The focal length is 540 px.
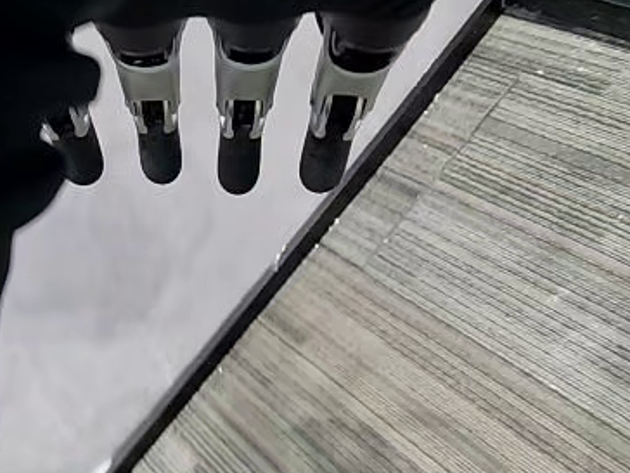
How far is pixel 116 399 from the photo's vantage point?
1.925ft

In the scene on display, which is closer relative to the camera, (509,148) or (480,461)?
(480,461)

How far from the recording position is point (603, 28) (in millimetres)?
763

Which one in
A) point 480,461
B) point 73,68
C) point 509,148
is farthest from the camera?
point 509,148

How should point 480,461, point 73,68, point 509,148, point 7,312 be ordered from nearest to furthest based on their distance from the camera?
point 73,68
point 7,312
point 480,461
point 509,148

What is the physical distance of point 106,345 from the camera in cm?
53.2

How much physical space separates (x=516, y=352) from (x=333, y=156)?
0.53 metres

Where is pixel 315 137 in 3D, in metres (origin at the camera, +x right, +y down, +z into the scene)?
(-0.001, -0.028, 0.166)

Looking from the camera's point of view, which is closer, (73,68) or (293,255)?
(73,68)

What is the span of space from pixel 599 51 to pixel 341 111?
0.72m

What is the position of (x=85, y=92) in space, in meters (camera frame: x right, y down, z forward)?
(-0.031, -0.020, 0.073)

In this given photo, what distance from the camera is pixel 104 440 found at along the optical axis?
606 millimetres

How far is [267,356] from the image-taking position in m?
0.70

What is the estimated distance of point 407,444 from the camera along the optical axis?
0.62m

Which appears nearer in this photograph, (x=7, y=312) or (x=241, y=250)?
(x=7, y=312)

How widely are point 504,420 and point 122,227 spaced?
44.0 cm

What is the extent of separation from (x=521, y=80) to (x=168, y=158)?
70.2 centimetres

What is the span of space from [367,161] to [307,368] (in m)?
0.28

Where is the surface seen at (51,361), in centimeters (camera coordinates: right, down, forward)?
(-25.2, 11.8, 48.2)

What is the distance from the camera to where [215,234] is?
0.59 m

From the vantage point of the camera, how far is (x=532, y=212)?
2.307 ft

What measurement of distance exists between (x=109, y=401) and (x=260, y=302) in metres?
0.24

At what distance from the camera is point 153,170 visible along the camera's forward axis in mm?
171
